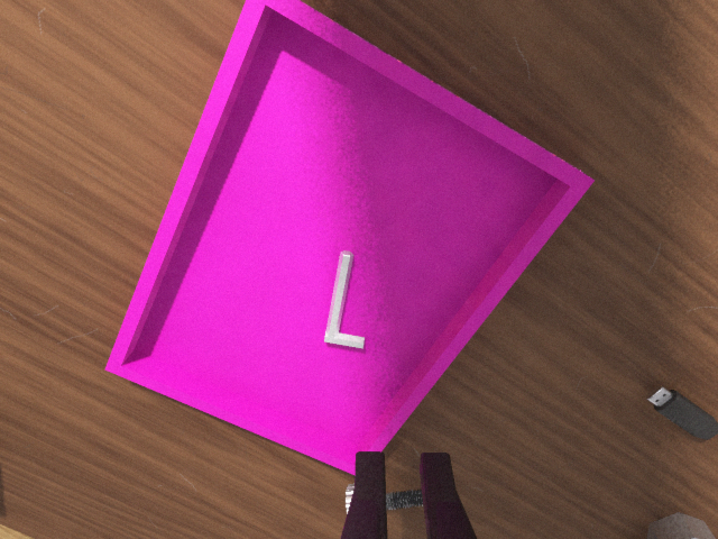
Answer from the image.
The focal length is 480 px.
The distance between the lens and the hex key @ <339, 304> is 185 mm.
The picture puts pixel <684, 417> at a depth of 203 mm.
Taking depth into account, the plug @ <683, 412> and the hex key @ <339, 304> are 152 mm apart.
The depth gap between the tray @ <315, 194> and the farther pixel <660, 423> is 43 mm.
